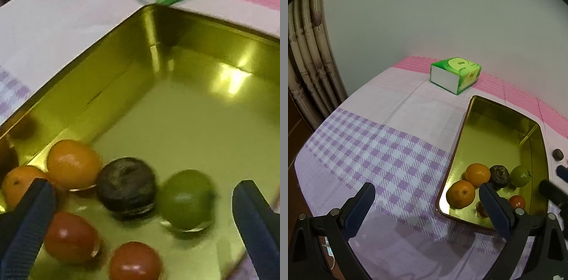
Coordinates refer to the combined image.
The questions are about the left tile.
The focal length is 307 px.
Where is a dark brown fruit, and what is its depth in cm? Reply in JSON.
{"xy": [126, 186], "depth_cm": 18.4}
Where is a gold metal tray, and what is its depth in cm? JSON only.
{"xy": [240, 45], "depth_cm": 24.2}
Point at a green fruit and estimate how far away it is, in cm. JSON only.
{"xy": [187, 200], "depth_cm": 16.1}
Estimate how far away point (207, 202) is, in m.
0.16
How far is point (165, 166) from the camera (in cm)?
21.3
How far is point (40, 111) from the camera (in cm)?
22.8
